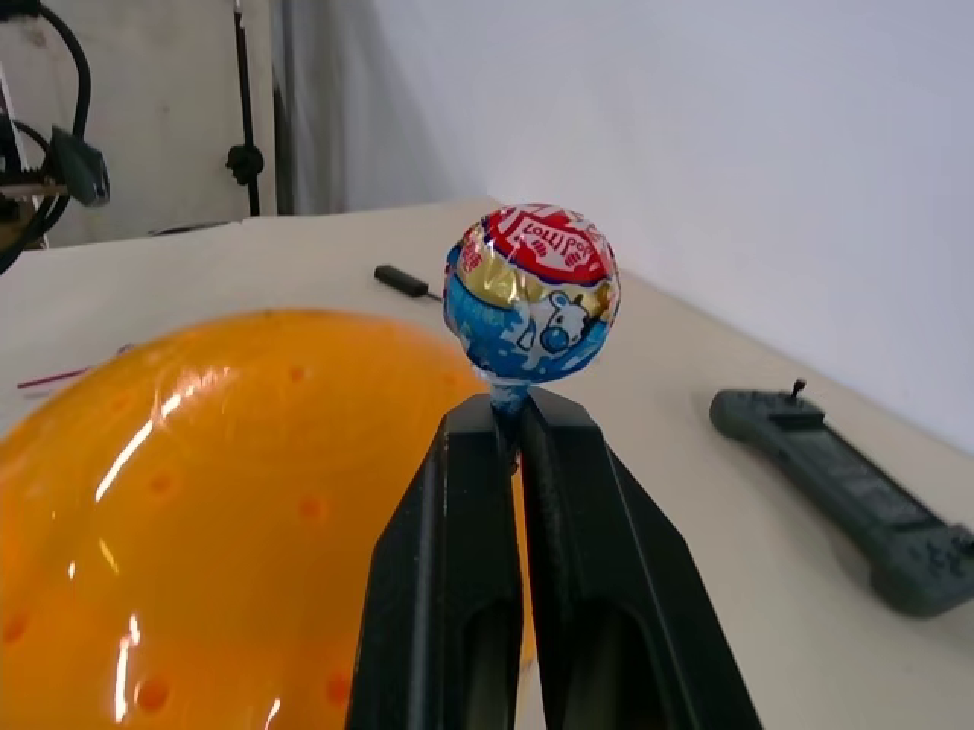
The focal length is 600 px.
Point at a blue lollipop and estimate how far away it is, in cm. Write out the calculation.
Location: (531, 289)
Edge pixels: (473, 223), (582, 367)
Span in the image = sqrt((582 - 473)**2 + (367 - 223)**2) = 181 px
Real span ~ 2.6 cm
Distance = focal length * real span / span in the image = 600 * 2.6 / 181 = 8.6 cm
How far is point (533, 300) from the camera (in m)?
0.079
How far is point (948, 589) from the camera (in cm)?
34.5
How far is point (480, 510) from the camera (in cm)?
6.7
